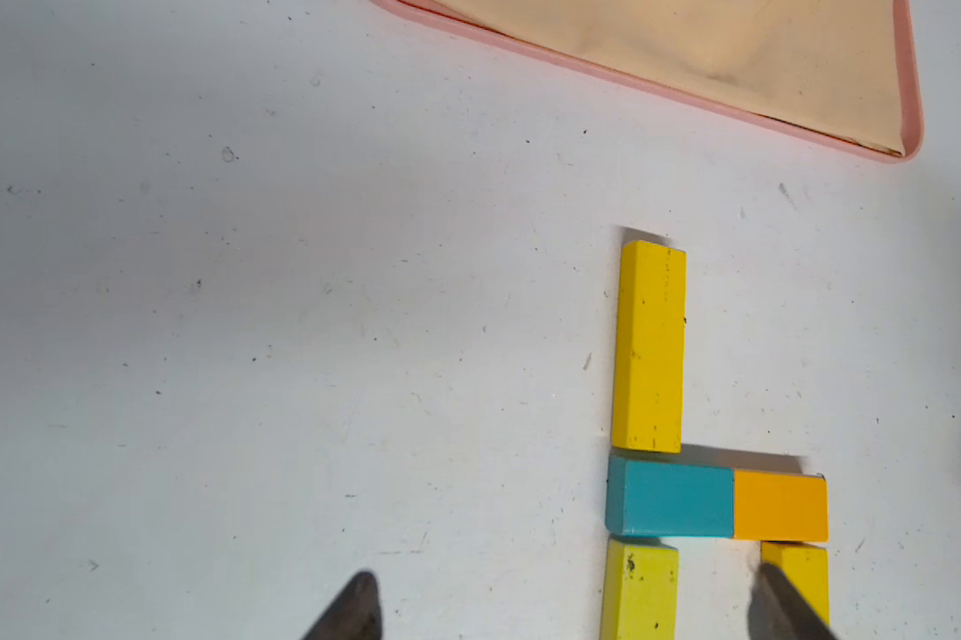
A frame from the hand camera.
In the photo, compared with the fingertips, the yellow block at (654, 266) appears higher.
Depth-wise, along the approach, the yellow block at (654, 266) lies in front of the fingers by 7 in.
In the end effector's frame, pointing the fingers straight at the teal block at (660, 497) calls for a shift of 2 in to the right and 5 in down.
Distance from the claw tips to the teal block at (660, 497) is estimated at 7 in.
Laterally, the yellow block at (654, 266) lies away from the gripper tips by 2 in to the right.
